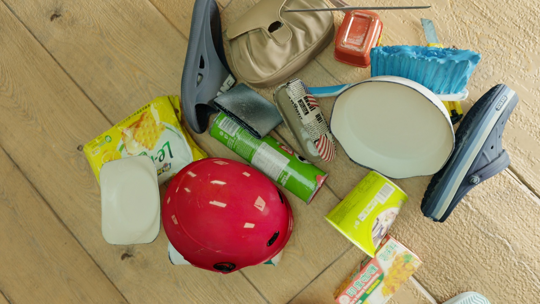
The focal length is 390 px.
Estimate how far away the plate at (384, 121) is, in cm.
64.3
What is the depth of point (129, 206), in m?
0.719
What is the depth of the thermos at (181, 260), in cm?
76.3
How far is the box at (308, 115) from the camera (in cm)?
70.2
